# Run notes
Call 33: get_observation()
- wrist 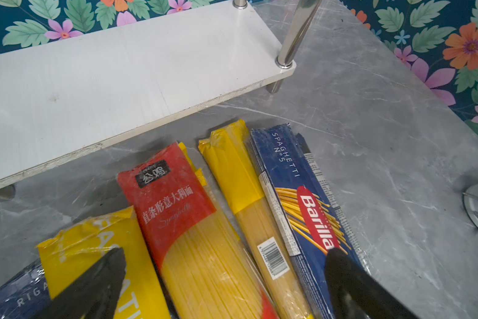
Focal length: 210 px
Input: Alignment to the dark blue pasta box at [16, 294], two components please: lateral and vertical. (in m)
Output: 0.200 to the left / 0.122 down
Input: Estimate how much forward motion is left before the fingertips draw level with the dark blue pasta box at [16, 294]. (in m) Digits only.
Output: 0.056
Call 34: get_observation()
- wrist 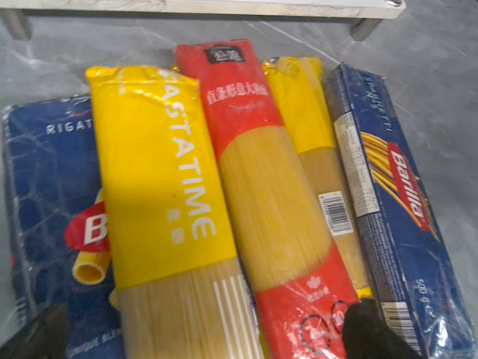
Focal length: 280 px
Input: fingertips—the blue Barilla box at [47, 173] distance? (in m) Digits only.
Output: 0.163
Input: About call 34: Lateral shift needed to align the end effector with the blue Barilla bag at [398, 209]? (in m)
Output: 0.171 to the right
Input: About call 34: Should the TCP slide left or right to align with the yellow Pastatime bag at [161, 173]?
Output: left
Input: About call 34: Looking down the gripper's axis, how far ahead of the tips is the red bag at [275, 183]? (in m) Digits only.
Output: 0.133
